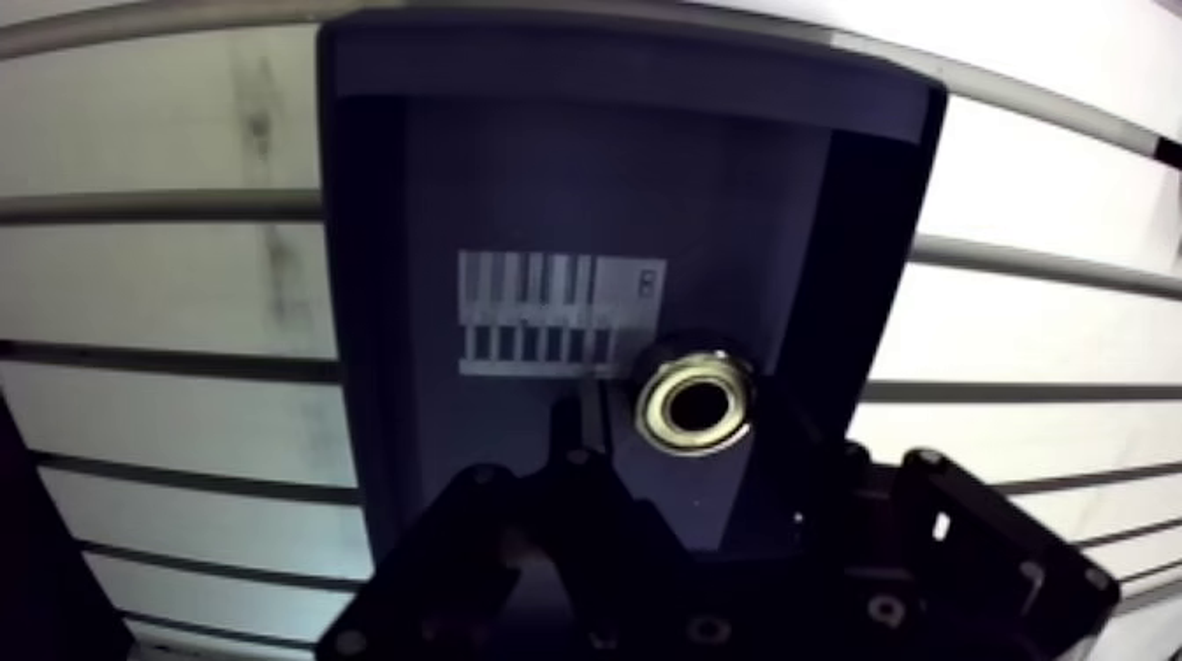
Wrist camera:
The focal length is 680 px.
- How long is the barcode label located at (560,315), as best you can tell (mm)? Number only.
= 50
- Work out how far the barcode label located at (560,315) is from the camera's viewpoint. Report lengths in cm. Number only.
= 16.9
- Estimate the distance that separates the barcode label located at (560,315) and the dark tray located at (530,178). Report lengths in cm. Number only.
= 3.7
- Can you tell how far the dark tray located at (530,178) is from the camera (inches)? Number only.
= 5.9
